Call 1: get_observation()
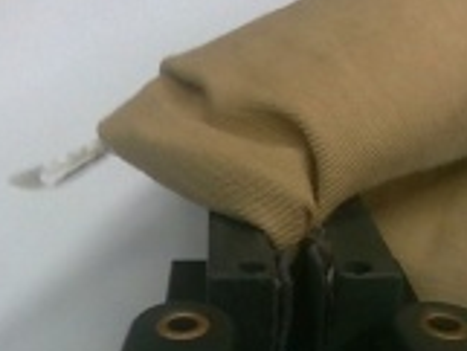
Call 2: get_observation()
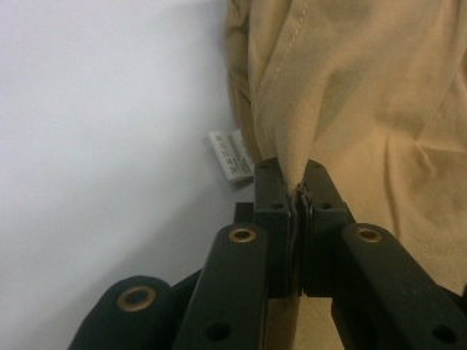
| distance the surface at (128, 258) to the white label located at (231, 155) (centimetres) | 6.3 |
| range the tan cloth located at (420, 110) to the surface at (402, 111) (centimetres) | 1.3 |
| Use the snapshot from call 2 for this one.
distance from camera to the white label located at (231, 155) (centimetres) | 15.1 |
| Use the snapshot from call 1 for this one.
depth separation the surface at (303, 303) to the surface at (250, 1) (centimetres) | 21.1 |
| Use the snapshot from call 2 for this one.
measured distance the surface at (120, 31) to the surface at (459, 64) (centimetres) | 19.8 |
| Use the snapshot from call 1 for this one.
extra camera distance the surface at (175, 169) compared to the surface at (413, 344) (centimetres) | 3.8 |
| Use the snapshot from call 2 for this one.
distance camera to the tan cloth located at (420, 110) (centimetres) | 17.5 |
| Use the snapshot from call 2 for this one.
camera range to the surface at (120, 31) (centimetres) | 17.7 |
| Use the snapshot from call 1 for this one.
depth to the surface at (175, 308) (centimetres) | 7.6 |
